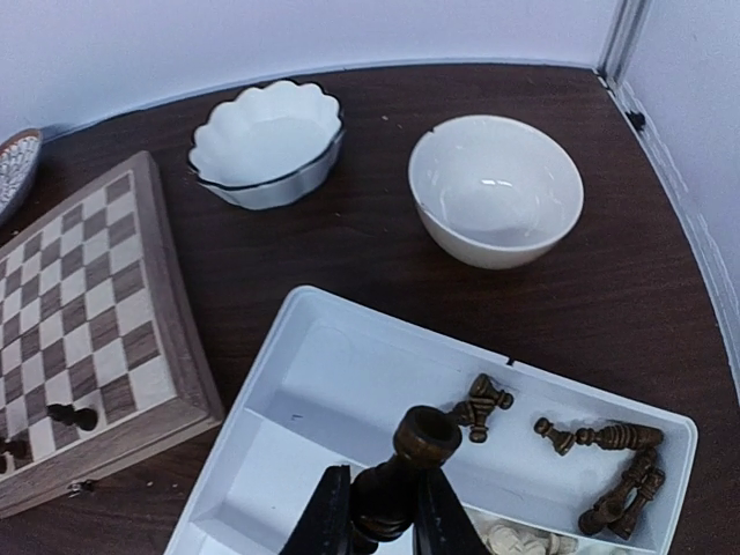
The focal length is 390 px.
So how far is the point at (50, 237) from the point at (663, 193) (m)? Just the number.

0.61

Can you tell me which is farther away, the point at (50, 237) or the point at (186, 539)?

point at (50, 237)

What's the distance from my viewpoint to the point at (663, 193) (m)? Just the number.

0.30

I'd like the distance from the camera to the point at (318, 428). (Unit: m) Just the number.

0.23

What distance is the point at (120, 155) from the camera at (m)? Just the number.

0.38

